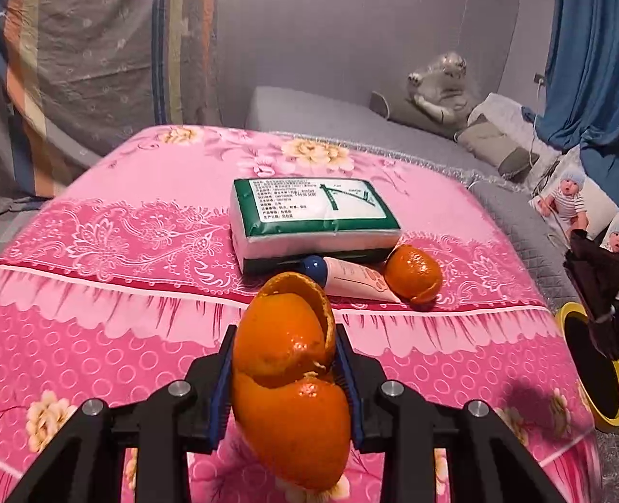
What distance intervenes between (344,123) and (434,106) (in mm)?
872

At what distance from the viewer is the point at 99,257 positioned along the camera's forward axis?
0.235m

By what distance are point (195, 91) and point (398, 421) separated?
4.638 feet

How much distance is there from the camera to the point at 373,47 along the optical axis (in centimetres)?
158.3

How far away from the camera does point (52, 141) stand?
98.9 centimetres

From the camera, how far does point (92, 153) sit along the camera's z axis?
44.09 inches

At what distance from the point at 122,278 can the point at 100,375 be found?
3.88 inches

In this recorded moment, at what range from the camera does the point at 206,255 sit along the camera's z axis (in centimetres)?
27.3

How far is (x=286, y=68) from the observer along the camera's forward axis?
5.267 ft

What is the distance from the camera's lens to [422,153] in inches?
47.79

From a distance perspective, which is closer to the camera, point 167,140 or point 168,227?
point 168,227

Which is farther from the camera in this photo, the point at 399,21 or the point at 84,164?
the point at 399,21

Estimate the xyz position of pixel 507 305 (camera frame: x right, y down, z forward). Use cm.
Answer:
(24.1, 6.3, 29.6)

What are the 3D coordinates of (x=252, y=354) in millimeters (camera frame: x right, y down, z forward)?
(-16, 30, 81)

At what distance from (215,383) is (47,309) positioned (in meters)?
0.220

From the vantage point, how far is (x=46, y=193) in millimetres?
1128

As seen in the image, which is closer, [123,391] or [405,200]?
[123,391]

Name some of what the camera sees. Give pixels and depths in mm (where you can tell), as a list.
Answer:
- pink floral cloth (109, 281): 219 mm
- blue cap (315, 270)
- green-and-white tissue pack (311, 214): 263 mm
- yellow-rimmed bin (595, 372)
- pink bed (105, 252): 241 mm
- orange peel (413, 272): 276 mm
